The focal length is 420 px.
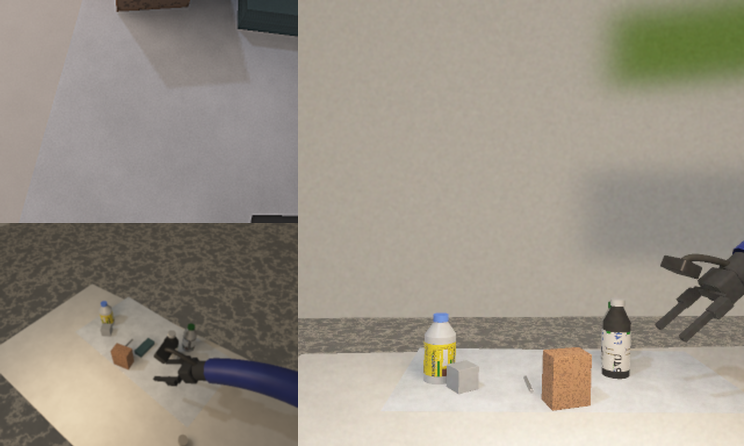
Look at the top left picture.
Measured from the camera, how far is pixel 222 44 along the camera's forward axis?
0.272 m

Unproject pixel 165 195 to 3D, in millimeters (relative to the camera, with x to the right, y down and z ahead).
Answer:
(9, 47, 232)

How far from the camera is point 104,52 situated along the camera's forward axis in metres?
0.262

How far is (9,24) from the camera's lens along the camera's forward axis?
265 mm

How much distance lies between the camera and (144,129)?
0.805 ft

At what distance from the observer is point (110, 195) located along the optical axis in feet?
0.752

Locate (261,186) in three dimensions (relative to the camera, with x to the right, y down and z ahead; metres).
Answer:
(0.063, 0.042, 0.239)

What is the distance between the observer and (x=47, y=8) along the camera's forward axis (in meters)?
0.272

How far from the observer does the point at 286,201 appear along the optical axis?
0.237 meters

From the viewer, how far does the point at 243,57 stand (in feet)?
0.885

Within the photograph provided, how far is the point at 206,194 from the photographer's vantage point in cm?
23.4
